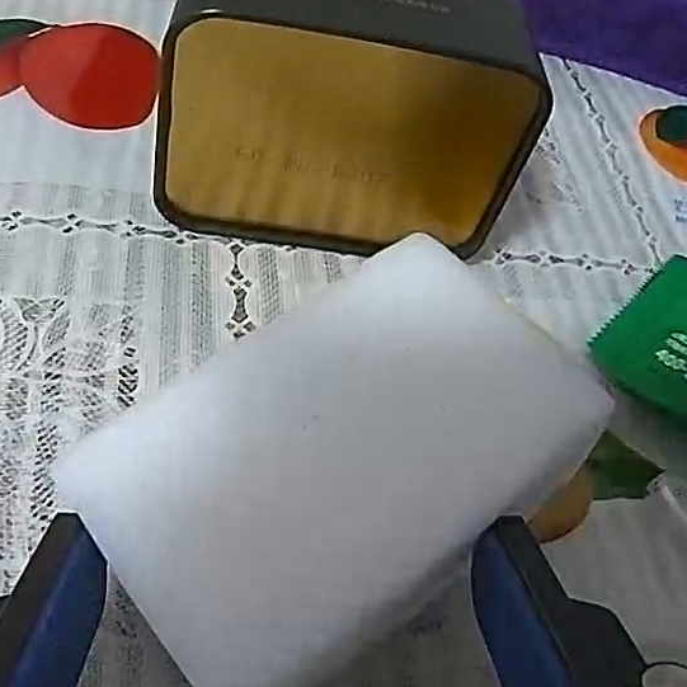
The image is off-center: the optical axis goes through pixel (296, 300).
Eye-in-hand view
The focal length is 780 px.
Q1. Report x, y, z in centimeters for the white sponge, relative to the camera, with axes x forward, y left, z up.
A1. (11.1, -0.1, -2.3)

